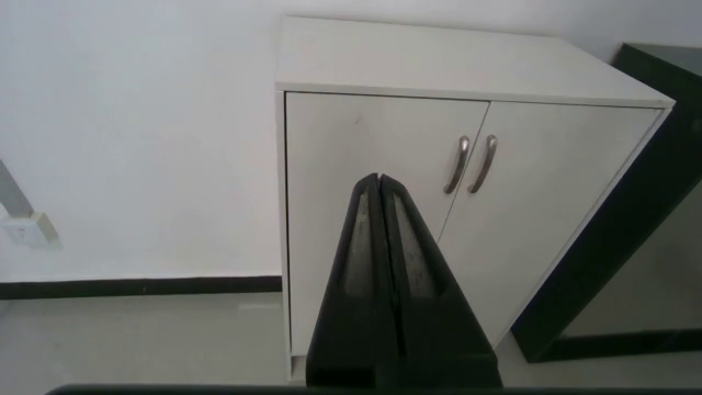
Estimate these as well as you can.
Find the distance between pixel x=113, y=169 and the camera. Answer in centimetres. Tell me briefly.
The range from the camera to pixel x=113, y=169 is 80.1 cm.
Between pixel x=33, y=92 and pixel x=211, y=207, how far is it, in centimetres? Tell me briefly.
Pixel x=33, y=92 lies at a distance from pixel x=211, y=207 of about 40.7 cm.
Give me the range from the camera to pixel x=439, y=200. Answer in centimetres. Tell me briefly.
In this image, the depth of pixel x=439, y=200 is roughly 56.4 cm.
